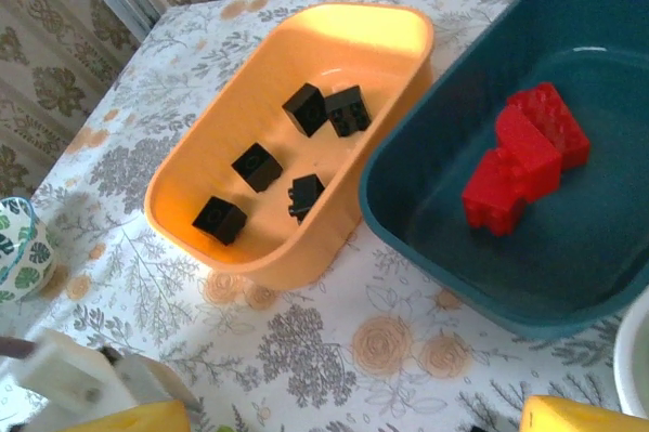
To withdraw sideways from the orange tub at [336, 48], should the gripper move to the left or to the right?
(a) right
(b) left
-> a
For the gripper to reach the orange tub at [336, 48], is the correct image-space direction down or up?
(a) up
(b) down
-> a
